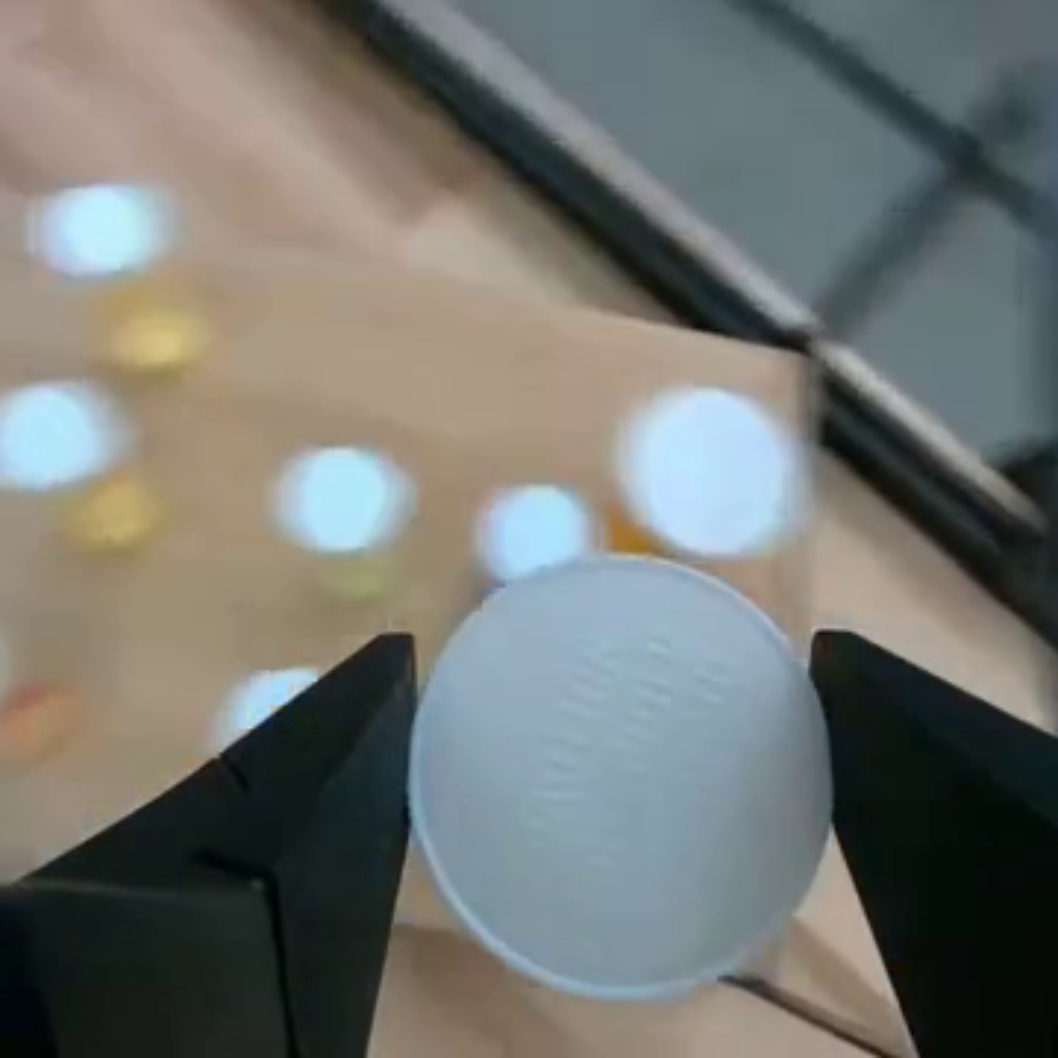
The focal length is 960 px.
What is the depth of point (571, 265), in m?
0.373
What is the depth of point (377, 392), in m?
0.298
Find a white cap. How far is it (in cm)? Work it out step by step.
Location: (621, 771)
Opposite edges: (621, 556), (621, 997)
Span in the image = 997 − 556 = 441 px
Real span ≈ 4.3 cm
Depth = focal length × real span ÷ span in the image = 960 × 4.3 ÷ 441 = 9.4 cm
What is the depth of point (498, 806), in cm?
9.3
